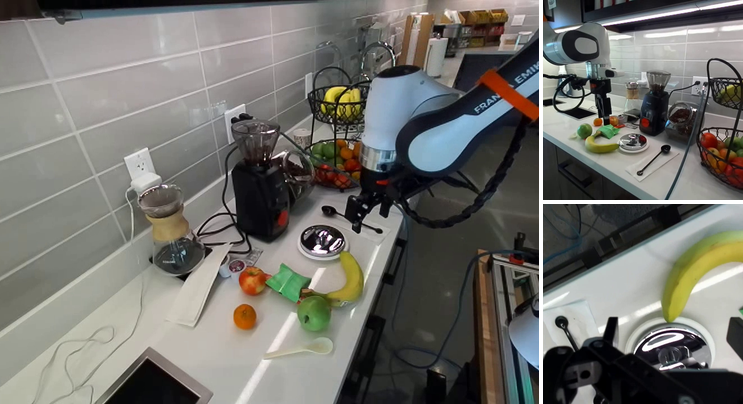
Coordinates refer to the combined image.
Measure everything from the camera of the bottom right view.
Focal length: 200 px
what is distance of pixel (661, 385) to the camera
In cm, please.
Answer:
About 7.7 cm
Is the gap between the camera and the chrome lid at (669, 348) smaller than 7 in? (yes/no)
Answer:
No
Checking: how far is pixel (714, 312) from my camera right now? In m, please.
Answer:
About 0.332 m
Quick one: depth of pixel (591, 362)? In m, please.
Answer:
About 0.110 m
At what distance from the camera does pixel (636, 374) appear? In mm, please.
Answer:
About 85 mm
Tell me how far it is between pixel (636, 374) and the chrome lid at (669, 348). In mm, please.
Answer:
About 258 mm
